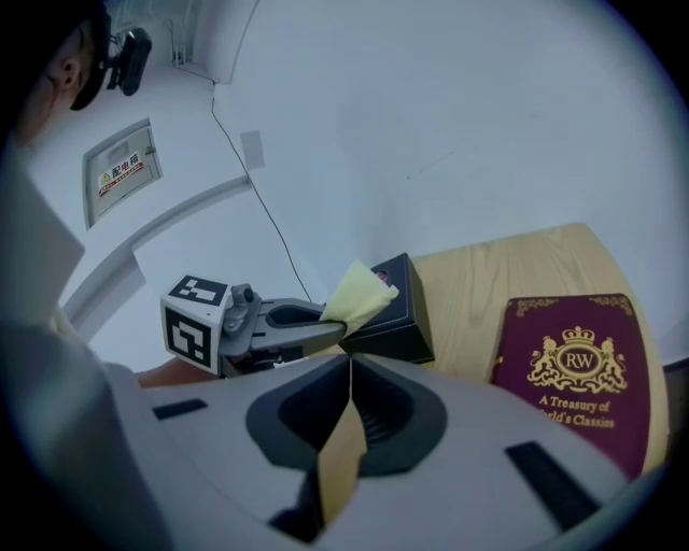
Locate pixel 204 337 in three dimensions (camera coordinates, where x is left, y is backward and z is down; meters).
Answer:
(0.124, -0.105, 0.055)

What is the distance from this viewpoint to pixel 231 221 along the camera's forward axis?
0.663 m

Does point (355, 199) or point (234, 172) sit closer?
point (355, 199)

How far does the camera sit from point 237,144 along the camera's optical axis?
0.571m

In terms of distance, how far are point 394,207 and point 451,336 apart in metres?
0.384

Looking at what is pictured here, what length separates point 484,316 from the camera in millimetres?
207

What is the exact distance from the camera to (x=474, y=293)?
257 mm

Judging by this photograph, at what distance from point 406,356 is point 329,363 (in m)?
0.169

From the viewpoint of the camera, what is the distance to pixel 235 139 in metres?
0.553

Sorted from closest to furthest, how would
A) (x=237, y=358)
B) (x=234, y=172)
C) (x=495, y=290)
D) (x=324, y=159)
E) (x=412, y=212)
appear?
(x=237, y=358)
(x=495, y=290)
(x=412, y=212)
(x=324, y=159)
(x=234, y=172)

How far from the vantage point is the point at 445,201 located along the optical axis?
14.24 inches

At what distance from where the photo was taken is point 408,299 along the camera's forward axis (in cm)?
21.3

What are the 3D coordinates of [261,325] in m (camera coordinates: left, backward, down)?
(0.097, -0.160, 0.057)

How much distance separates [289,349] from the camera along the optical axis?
150 mm

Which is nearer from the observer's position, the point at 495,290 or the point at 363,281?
the point at 363,281

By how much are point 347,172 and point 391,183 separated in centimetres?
16.0

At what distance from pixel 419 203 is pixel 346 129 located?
12.34 inches
